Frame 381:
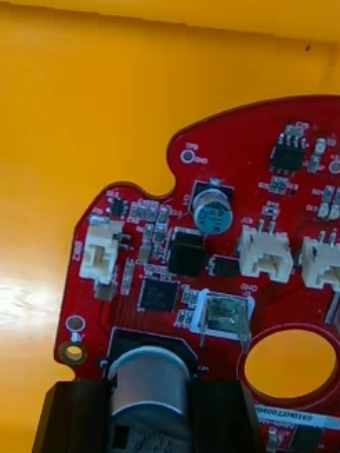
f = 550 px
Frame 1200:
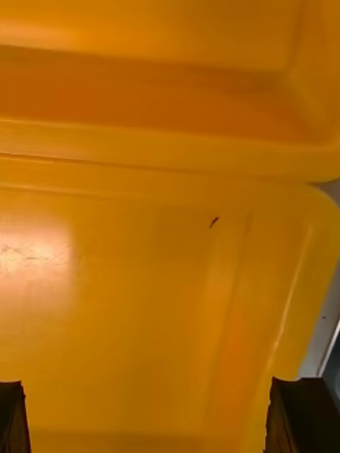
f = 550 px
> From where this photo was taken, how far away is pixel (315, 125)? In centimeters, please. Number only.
20.8
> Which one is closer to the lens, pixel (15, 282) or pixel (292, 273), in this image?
pixel (292, 273)
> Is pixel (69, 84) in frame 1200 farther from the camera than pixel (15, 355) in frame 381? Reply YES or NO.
NO
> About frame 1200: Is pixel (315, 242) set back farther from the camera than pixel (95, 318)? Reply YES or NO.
NO
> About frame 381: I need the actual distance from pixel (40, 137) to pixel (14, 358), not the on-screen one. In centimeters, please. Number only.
11.7
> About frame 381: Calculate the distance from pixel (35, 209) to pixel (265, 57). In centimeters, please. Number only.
11.7
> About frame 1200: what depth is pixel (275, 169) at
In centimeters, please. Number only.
20.2
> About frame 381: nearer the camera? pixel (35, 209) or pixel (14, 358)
pixel (35, 209)
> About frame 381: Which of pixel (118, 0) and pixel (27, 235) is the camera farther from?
pixel (27, 235)
